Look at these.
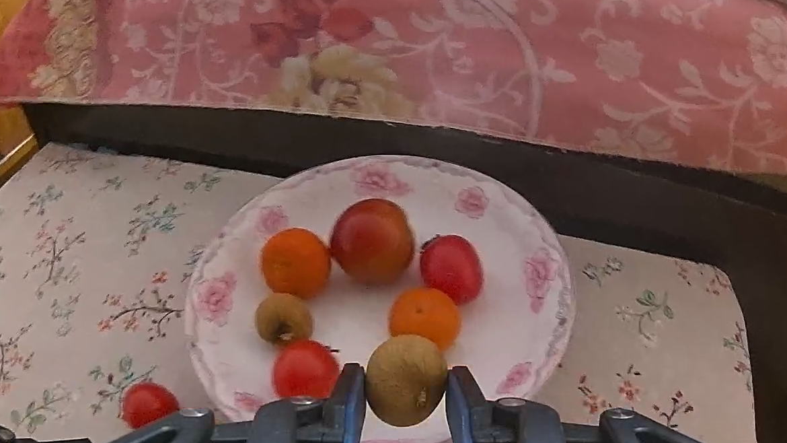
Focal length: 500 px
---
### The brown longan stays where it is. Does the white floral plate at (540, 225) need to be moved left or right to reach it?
Left

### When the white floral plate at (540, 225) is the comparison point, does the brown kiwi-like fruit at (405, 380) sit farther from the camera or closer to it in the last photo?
Closer

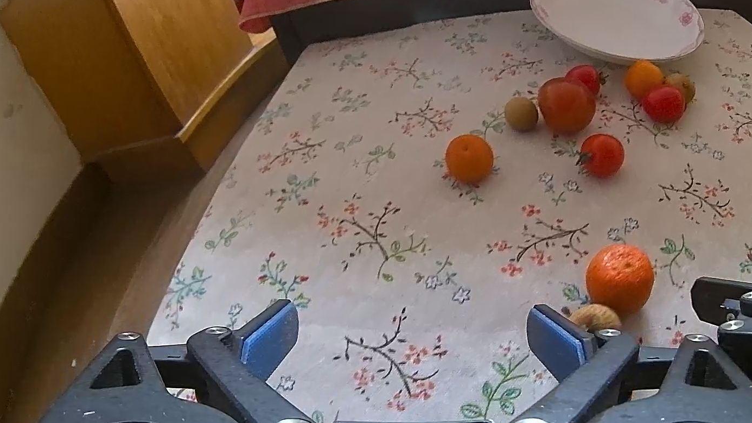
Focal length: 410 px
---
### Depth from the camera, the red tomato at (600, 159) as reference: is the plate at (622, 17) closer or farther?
Farther

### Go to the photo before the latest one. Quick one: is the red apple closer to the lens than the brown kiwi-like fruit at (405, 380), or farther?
Farther

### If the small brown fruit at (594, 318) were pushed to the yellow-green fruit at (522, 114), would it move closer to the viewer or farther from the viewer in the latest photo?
Farther

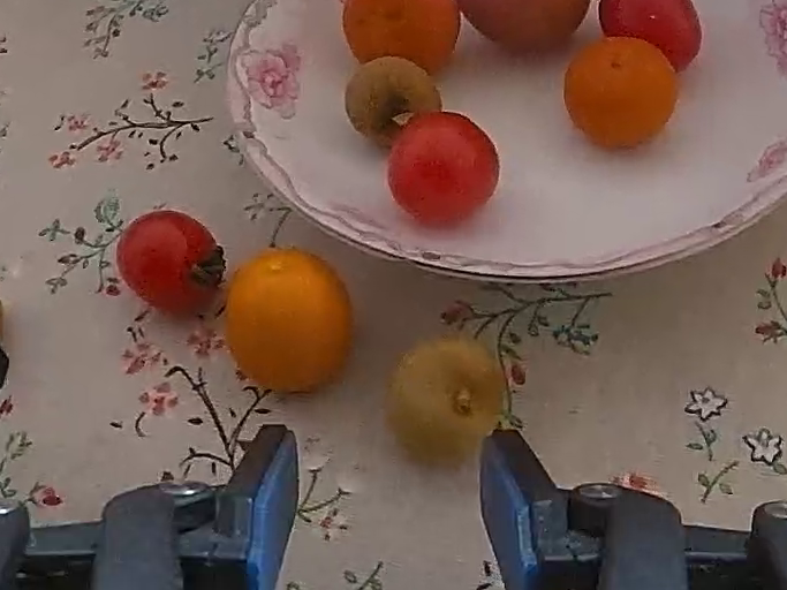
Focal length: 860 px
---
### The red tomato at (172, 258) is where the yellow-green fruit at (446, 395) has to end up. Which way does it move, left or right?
Left

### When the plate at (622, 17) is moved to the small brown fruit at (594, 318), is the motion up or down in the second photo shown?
Down

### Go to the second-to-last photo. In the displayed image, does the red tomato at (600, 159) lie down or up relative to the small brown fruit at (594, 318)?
Up

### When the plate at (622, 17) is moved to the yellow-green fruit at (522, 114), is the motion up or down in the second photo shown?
Down

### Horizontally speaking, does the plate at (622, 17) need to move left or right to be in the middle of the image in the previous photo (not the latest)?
Left

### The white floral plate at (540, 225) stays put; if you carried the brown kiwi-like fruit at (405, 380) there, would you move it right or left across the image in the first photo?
Right

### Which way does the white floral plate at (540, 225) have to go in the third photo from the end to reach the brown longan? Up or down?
Down

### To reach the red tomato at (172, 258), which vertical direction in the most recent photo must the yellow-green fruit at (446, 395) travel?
Up

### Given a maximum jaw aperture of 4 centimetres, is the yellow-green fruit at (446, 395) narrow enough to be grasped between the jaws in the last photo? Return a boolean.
True

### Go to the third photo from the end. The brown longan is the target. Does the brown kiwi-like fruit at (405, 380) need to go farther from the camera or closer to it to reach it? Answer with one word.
Farther

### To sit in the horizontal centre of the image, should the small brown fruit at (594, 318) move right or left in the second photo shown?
Left

